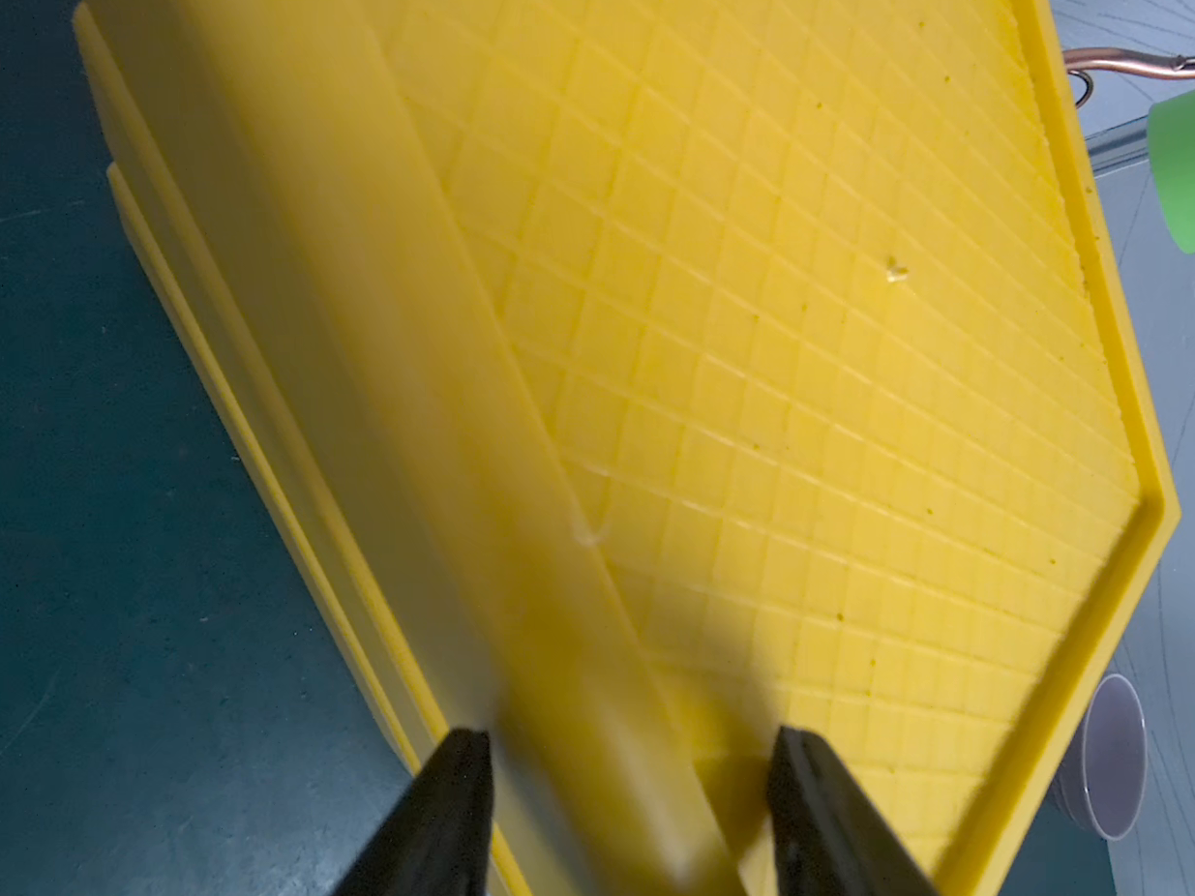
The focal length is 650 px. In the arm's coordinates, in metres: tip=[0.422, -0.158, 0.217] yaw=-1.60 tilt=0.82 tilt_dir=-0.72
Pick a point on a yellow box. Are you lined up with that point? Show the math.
Yellow box: pixel (770, 293)
Going straight down, the gripper lands at: (639, 770)
Offset right in the picture ≈ 0.015 m
Offset up in the picture ≈ 0.066 m
Picture right, in the arm's axes = (cos(yaw), sin(yaw)) = (cos(-1.60), sin(-1.60)) = (-0.029, -1.000)
Picture up, in the arm's axes = (-sin(yaw), cos(yaw)) = (1.000, -0.029)
Move = offset right × picture right + offset up × picture up = 0.015 × (-0.029, -1.000) + 0.066 × (1.000, -0.029) = (0.066, -0.017) m
New position = tip + move = (0.422, -0.158) + (0.066, -0.017) = (0.488, -0.175) m
Distance to move = √(0.066² + (-0.017)²) = 0.068 m
Lined up (within 0.02 m)? 0.068 ≥ 0.02, so no
